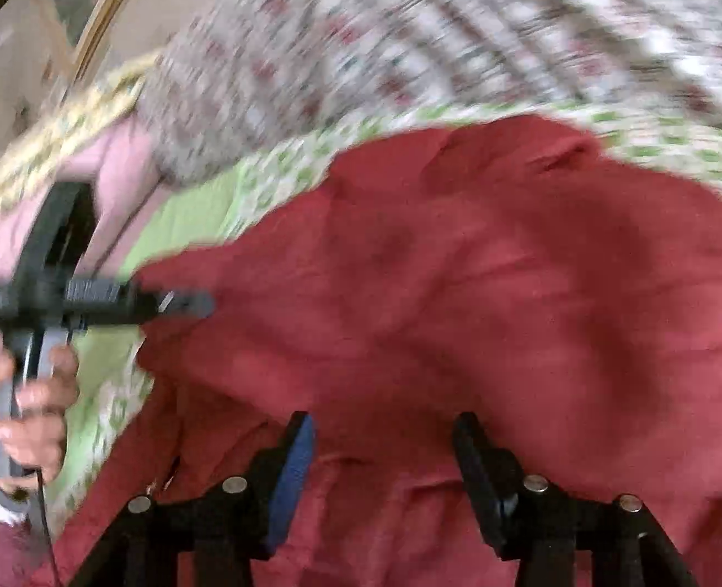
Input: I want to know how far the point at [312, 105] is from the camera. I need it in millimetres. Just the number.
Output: 434
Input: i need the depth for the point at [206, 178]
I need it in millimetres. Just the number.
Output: 656
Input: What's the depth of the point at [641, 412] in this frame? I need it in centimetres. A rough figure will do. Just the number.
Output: 10
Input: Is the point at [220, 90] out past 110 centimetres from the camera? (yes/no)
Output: no
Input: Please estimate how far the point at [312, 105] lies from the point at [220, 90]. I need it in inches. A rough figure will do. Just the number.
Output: 7
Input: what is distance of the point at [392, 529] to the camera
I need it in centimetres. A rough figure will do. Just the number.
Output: 13
